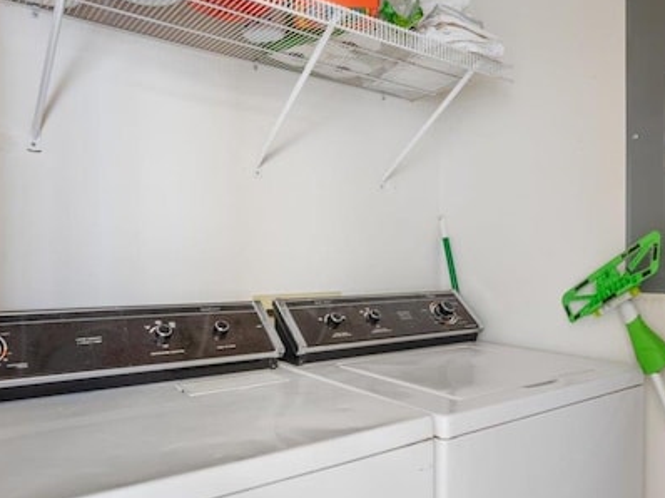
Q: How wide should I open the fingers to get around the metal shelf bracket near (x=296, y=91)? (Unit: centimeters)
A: Approximately 1.7 cm.
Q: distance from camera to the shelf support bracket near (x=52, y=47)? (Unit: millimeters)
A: Somewhere near 1044 mm.
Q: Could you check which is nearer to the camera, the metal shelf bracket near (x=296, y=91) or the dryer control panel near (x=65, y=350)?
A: Looks like the dryer control panel.
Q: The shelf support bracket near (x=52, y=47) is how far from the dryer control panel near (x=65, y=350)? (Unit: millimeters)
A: 496 mm or so.
